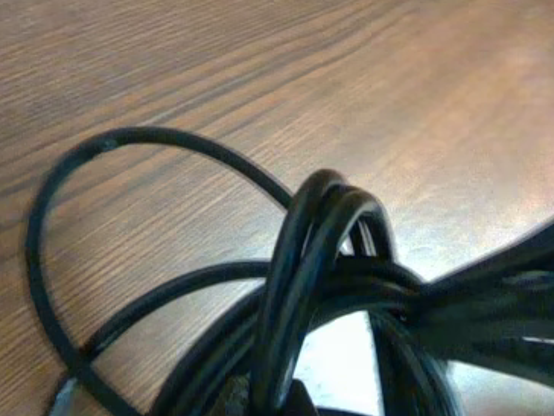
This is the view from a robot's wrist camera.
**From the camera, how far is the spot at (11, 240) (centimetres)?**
18.0cm

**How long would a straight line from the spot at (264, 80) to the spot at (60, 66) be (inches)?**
4.2in

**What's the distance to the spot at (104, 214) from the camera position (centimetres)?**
20.3cm

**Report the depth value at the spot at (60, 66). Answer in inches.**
8.2in

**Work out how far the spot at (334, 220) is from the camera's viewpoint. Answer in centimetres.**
10.4cm

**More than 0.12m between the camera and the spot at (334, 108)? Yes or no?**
yes

